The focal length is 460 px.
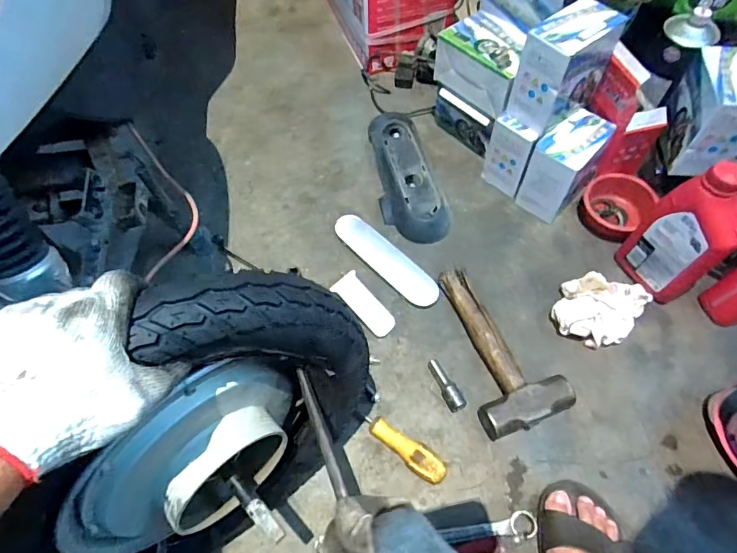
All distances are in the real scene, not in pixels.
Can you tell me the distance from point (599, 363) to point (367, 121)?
632 mm

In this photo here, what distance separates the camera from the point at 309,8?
121.5cm

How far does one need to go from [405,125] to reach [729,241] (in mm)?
552

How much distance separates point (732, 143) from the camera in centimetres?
67.6

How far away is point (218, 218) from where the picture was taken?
83.9cm

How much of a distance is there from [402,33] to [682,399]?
85.3 centimetres

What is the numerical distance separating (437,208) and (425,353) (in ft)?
0.85

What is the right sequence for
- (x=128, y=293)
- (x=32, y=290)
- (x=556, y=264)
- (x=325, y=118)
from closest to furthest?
(x=128, y=293) → (x=32, y=290) → (x=556, y=264) → (x=325, y=118)

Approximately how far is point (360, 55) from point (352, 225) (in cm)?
48.2

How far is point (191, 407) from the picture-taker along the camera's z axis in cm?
38.5

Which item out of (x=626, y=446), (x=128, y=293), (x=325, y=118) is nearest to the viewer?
(x=128, y=293)

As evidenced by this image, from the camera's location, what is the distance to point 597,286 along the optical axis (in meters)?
0.71

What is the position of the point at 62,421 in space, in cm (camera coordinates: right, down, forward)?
(-16.6, 7.9, 25.2)

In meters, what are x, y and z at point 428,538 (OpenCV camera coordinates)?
(0.040, 0.175, 0.309)

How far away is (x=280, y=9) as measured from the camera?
1.21 meters

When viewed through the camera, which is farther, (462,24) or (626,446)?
(462,24)

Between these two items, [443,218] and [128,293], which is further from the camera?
[443,218]

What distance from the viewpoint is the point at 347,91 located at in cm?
101.5

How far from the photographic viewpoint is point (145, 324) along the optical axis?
301mm

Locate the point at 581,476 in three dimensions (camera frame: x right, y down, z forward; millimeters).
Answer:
(283, 266, 616)

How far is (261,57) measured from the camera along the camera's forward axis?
1.09m

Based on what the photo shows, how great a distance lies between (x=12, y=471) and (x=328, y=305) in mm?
236

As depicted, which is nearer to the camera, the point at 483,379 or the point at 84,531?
the point at 84,531
